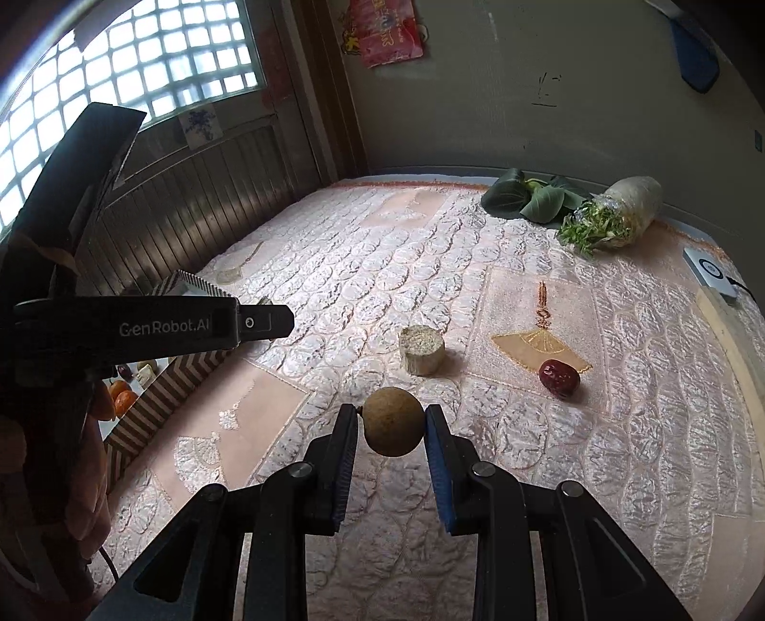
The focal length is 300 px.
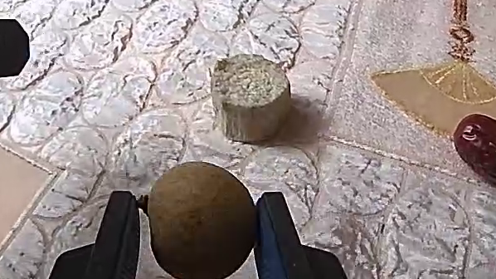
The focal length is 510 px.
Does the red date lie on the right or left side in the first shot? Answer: Right.
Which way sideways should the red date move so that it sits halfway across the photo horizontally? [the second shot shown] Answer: Left.
